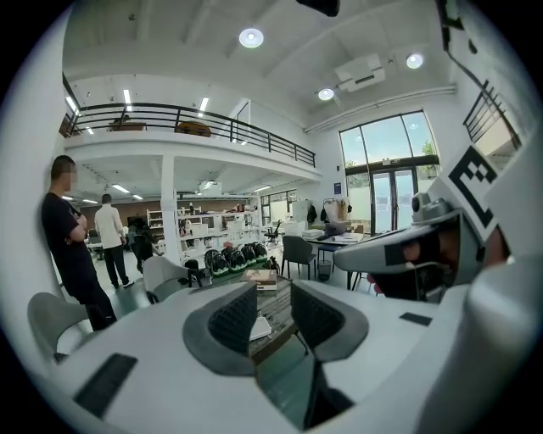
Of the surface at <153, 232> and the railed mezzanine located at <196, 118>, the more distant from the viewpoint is the surface at <153, 232>.
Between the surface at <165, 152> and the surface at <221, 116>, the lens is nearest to the surface at <165, 152>.
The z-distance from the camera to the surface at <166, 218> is 198 cm.
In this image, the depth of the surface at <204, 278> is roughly 208 cm.
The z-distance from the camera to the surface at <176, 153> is 201 cm.
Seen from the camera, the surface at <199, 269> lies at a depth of 226 cm.
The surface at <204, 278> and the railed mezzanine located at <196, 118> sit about 345 cm from each other.
